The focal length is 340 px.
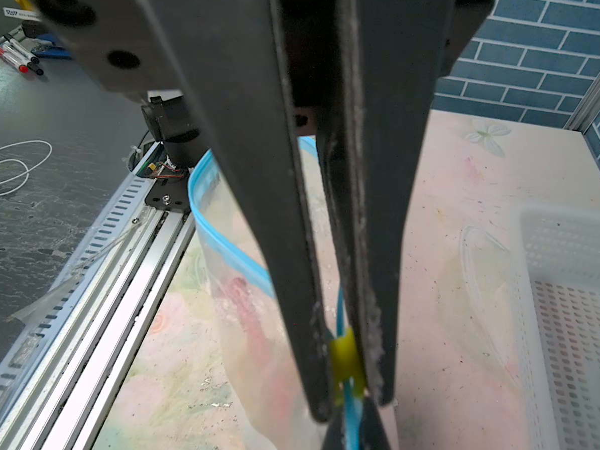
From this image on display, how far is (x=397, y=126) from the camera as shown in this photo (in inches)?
2.41

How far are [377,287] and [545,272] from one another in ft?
1.67

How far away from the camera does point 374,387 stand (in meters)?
0.08

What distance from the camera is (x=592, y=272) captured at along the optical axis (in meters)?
0.43

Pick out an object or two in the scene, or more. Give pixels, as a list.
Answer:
- zipper (203, 221)

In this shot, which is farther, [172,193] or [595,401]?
[172,193]

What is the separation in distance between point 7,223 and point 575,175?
951mm

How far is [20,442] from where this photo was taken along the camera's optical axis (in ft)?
1.28

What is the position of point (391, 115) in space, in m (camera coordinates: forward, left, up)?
(0.061, -0.017, 0.019)

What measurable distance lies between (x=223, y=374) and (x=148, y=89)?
1.285 feet

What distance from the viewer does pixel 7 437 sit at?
393 mm

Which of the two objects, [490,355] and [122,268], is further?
[122,268]

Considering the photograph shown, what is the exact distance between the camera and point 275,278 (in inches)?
2.73

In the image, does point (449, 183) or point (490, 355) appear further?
point (449, 183)

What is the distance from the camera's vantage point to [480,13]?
0.07 metres

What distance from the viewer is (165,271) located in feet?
1.63

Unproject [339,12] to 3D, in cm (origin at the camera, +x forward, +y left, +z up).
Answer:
(5.9, -0.7, 3.5)

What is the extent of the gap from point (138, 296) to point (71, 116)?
40.4cm
